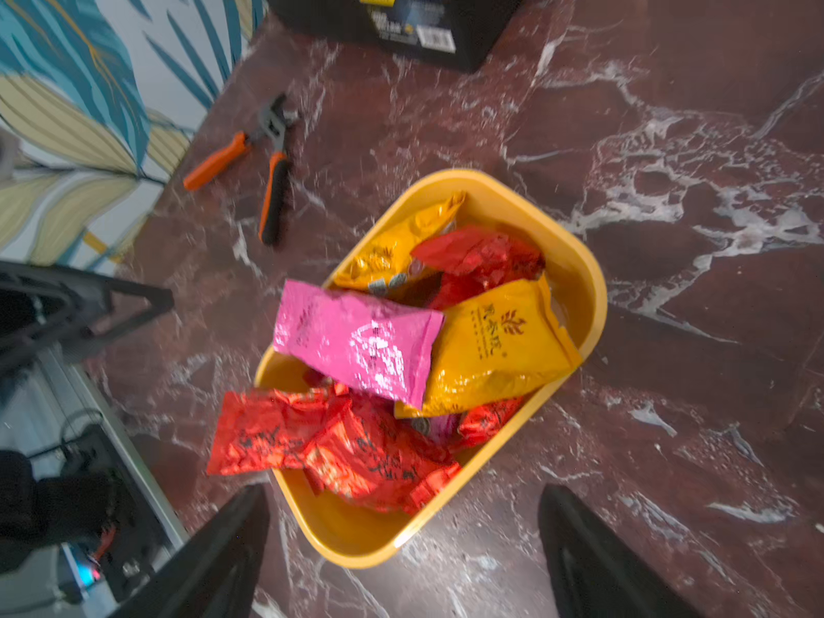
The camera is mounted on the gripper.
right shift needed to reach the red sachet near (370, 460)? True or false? false
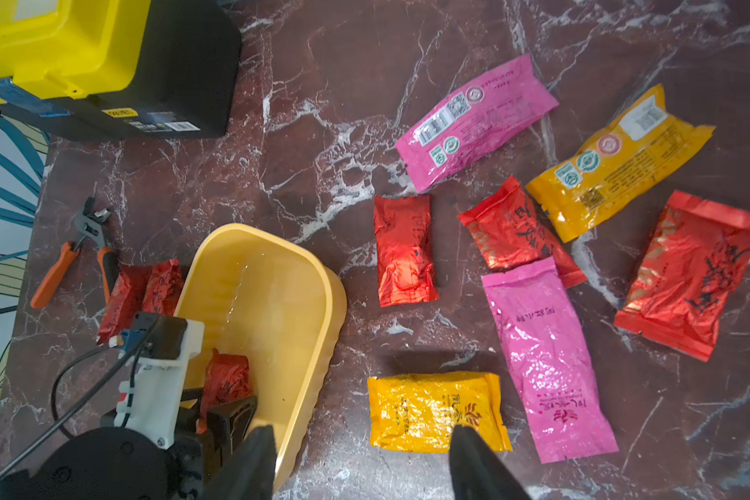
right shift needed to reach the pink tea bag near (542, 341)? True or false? true
